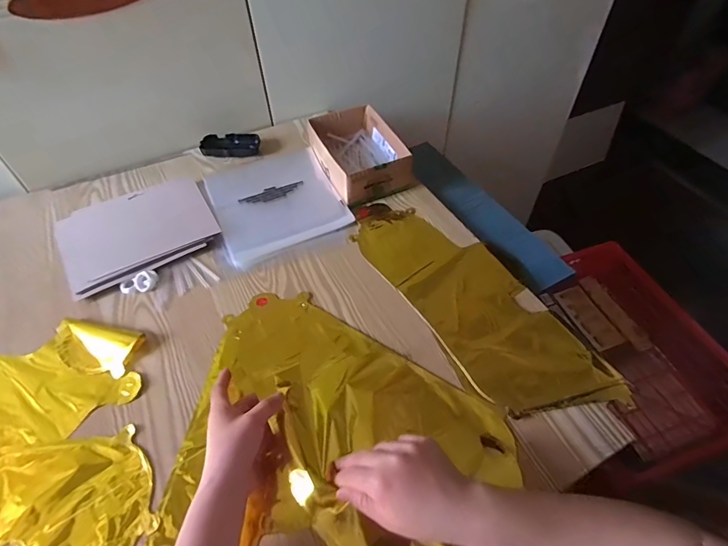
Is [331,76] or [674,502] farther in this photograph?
[331,76]

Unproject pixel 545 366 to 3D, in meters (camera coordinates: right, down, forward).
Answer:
(0.229, 0.118, 0.529)

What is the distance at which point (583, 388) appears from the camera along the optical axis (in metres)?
0.508

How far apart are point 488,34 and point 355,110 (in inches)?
36.19

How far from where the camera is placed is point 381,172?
27.40 inches

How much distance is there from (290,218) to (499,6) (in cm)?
116.2

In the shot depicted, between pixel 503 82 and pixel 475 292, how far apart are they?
117.3 centimetres

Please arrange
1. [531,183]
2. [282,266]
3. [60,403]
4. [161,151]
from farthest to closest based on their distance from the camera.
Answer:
[531,183] → [161,151] → [282,266] → [60,403]

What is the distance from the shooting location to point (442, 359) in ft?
1.757

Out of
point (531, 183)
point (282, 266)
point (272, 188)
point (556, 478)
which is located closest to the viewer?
point (556, 478)

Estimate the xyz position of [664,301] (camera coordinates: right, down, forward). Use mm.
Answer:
(694, 66, 967)

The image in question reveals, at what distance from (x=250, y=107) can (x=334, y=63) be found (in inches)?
7.89

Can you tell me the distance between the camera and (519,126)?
5.205ft

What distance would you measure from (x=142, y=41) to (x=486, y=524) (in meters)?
0.829

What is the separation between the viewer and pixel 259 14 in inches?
29.56

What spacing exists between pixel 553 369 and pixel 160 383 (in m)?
0.494

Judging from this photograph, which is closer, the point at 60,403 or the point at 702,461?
the point at 60,403

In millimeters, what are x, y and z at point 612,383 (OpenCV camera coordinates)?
(304, 136, 512)

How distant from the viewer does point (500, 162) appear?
1726mm

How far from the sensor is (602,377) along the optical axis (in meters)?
0.518

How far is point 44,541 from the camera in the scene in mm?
417

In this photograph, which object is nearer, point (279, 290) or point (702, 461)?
point (279, 290)

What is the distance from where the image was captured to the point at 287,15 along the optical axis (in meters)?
0.780
